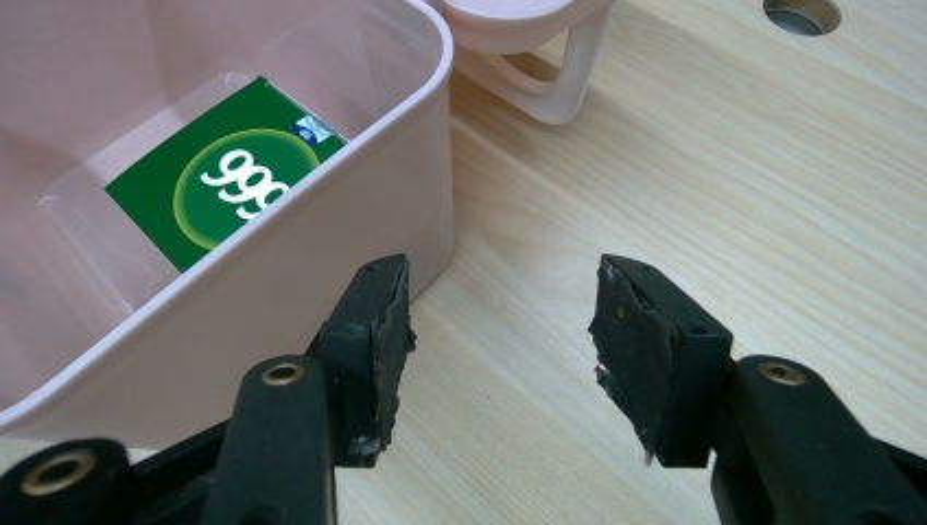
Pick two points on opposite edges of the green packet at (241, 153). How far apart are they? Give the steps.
Physical size ≈ 7.4 cm
Opposite edges: (142, 230), (301, 107)
Size in the image = sqrt((301 - 142)^2 + (230 - 107)^2) = 201 px
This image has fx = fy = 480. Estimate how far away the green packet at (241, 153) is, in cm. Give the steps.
Depth = focal length * physical size / size in the image = 480 * 7.4 / 201 = 17.7 cm
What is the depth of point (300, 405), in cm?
6.1
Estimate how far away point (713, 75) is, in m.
0.29
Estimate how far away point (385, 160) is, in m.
0.13
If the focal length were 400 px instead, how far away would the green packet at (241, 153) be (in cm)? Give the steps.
Depth = focal length * physical size / size in the image = 400 * 7.4 / 201 = 14.7 cm
